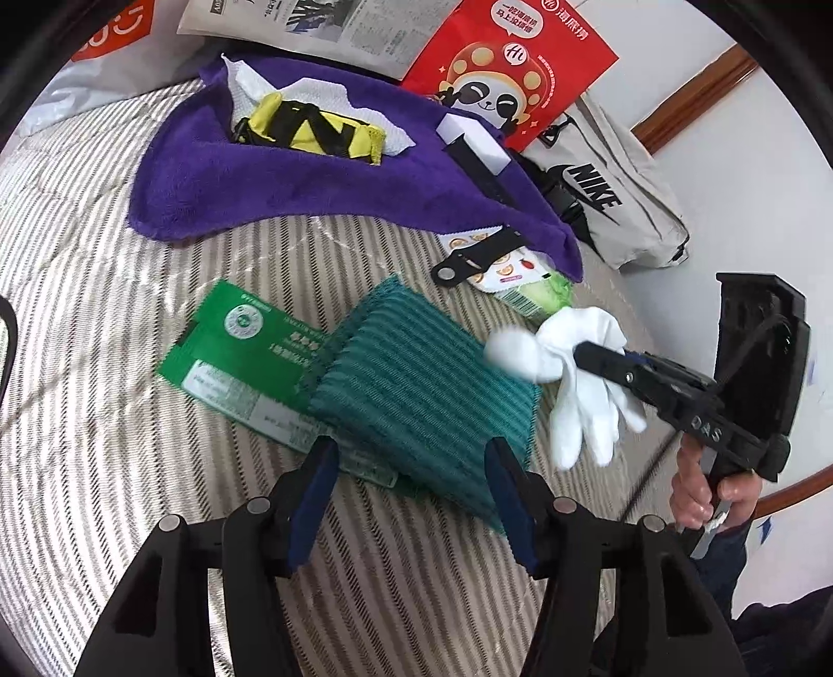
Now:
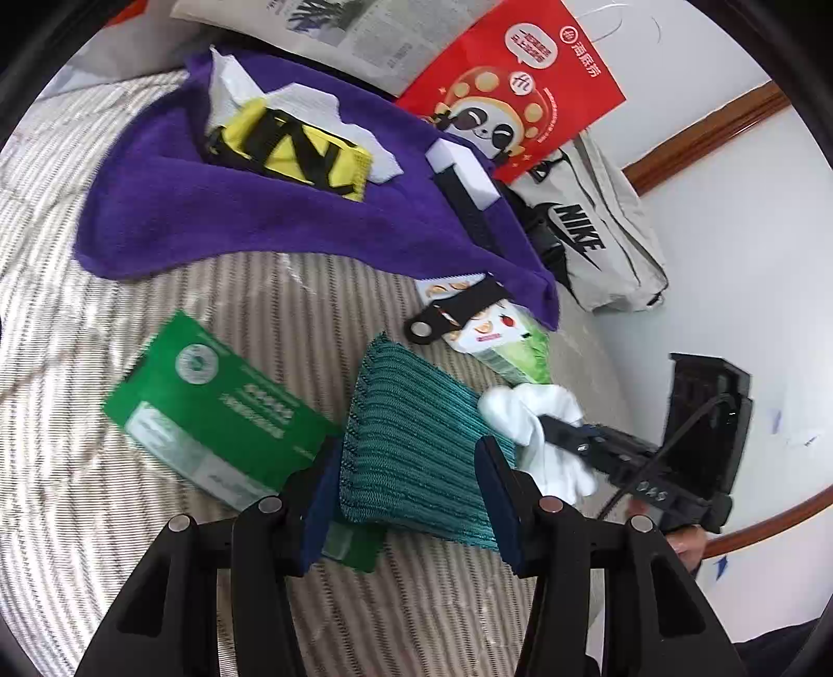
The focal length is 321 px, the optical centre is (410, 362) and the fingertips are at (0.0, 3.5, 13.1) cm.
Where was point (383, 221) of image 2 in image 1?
[402, 181]
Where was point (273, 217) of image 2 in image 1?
[301, 186]
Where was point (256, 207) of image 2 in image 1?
[287, 178]
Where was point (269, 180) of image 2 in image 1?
[296, 153]
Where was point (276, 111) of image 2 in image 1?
[291, 102]
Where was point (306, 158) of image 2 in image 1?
[325, 137]
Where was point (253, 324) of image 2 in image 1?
[294, 275]
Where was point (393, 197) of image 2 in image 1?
[410, 167]
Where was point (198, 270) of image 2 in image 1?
[240, 232]
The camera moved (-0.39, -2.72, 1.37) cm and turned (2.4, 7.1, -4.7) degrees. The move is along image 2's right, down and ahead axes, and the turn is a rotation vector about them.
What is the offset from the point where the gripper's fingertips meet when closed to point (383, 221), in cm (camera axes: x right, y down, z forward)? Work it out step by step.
Match in image 1: (402, 181)
Lens distortion: too large to triangulate
Depth by eye ≈ 16.1 cm
Right of the camera ≈ -1.4 cm
Down from the camera ≈ -7.6 cm
Offset = (right, down, depth) - fingertips = (-1.4, -7.6, 16.1) - (0.0, 3.5, 13.1) = (-1.4, -11.1, 3.0) cm
Is that point where the fingertips would close? no
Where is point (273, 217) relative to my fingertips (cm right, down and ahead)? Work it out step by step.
Match in image 1: (301, 186)
Lens distortion: too large to triangulate
Depth by eye ≈ 13.0 cm
Right of the camera ≈ -6.5 cm
Down from the camera ≈ -6.8 cm
Offset = (right, down, depth) - fingertips = (-6.5, -6.8, 13.0) - (0.0, 3.5, 13.1) = (-6.5, -10.3, -0.1) cm
Is that point where the fingertips would close? no
